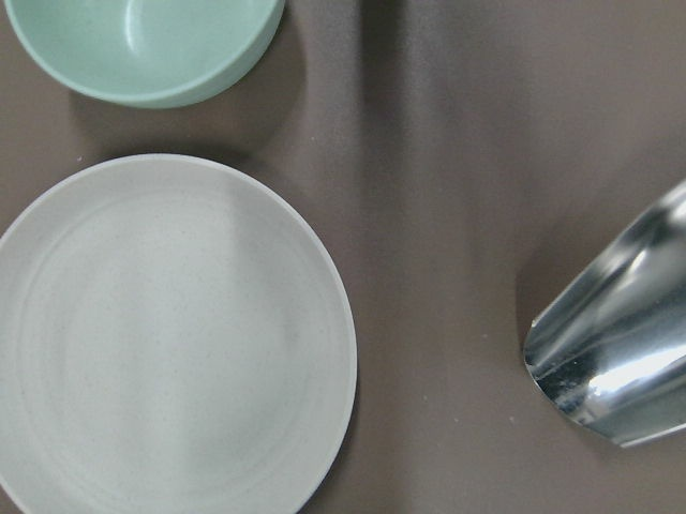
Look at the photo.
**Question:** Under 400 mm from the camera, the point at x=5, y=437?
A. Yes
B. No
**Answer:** A

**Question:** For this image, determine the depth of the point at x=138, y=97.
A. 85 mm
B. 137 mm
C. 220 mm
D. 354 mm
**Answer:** C

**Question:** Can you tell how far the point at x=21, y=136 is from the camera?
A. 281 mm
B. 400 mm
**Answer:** A

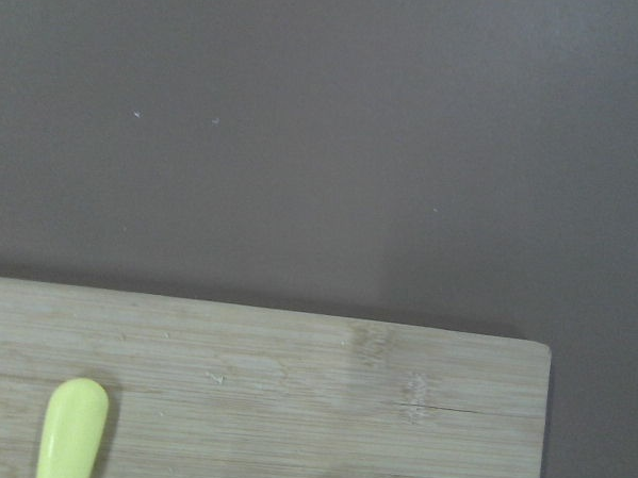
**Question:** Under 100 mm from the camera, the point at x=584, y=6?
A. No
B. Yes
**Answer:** A

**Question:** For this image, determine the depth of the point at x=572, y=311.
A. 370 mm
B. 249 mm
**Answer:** B

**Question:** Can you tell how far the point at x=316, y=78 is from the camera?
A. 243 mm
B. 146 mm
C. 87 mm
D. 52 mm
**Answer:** A

